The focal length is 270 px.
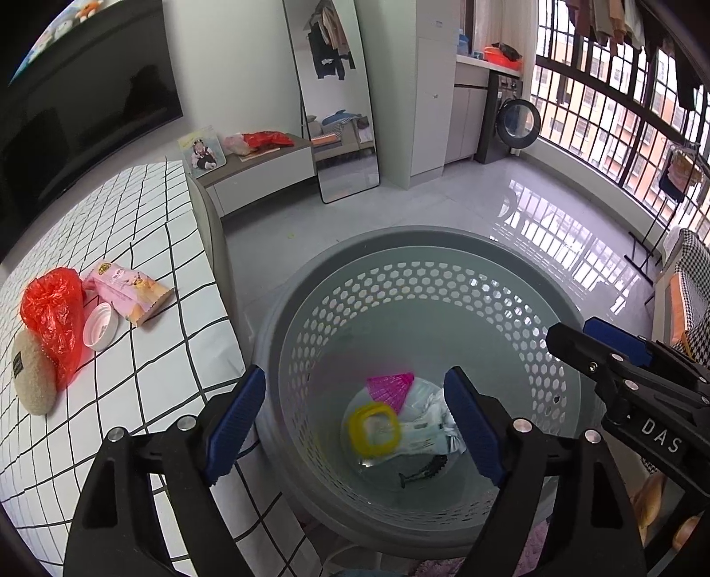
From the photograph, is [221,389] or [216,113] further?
[216,113]

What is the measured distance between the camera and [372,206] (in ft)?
4.87

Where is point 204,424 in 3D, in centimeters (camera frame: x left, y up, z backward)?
(4.9, -4.1, -7.1)

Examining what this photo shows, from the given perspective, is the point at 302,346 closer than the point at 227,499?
No

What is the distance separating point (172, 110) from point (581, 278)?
89.85 inches

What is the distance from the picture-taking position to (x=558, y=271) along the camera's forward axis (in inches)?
46.10

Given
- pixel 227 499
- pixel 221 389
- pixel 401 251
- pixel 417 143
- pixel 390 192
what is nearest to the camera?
pixel 227 499

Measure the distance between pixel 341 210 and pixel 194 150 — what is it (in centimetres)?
87.4

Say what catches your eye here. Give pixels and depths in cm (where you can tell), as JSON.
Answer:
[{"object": "red bag", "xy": [54, 320]}, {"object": "grey basket", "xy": [444, 249], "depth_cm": 25.4}, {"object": "pink packet", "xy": [129, 289], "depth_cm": 14.8}, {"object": "barred window", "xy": [622, 112]}, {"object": "checked worktop", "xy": [147, 356], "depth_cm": 13.5}]

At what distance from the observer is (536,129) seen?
1.61m

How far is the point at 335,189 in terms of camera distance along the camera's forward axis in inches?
59.06

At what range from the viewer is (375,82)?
3.953ft

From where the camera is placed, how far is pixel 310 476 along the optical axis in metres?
0.12

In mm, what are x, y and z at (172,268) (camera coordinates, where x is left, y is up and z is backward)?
(150, 23, -186)

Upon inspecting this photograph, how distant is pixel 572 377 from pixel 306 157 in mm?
1422

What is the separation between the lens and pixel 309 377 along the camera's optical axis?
242 millimetres

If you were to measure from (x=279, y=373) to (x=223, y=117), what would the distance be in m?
1.43

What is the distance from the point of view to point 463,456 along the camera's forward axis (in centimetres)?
31.7
